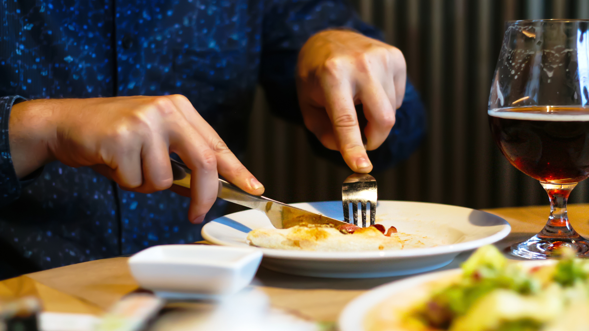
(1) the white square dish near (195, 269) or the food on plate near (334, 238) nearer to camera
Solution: The white square dish.
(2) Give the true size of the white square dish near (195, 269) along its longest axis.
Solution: Approx. 3.4 inches.
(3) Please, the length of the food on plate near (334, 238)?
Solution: Approx. 5.9 inches.
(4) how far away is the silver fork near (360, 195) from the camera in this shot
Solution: Approx. 28.9 inches.
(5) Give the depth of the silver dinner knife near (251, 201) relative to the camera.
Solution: Approx. 27.4 inches.
